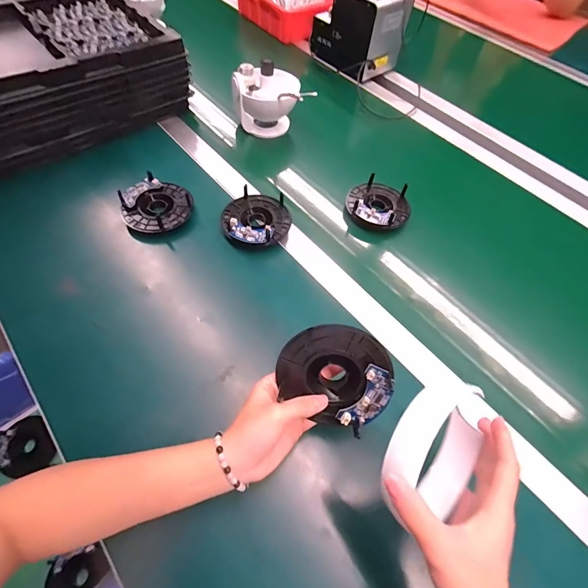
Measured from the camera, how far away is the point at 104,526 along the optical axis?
0.28 meters

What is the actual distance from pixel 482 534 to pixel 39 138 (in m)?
0.73

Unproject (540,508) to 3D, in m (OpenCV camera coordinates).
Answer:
(0.257, 0.224, 0.351)

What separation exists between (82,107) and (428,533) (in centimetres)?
68.7

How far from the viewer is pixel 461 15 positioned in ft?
3.44

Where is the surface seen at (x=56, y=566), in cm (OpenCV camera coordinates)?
(-38.6, 44.2, 54.6)

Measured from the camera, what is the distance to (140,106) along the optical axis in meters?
0.59

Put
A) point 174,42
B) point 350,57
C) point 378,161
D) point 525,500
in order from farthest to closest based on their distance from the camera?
point 378,161
point 350,57
point 174,42
point 525,500

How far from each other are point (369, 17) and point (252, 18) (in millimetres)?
363

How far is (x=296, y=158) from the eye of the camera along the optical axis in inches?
38.98

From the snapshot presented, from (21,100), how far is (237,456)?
57.1cm

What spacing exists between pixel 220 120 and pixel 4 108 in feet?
1.23

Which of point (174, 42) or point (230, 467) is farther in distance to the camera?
point (174, 42)

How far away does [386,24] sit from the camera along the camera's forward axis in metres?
0.69

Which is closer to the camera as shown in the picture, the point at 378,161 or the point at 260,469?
the point at 260,469

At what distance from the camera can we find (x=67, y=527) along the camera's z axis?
0.901 ft

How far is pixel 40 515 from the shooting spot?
27.0 cm

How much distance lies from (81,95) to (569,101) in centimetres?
152.5

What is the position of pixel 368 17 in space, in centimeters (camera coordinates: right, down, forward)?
(15.1, -56.0, 67.9)

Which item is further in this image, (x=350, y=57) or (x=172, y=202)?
(x=350, y=57)

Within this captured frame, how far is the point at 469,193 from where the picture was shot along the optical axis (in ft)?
3.34

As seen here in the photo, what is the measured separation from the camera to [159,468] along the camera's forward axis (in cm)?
29.8

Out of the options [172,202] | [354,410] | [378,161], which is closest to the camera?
[354,410]
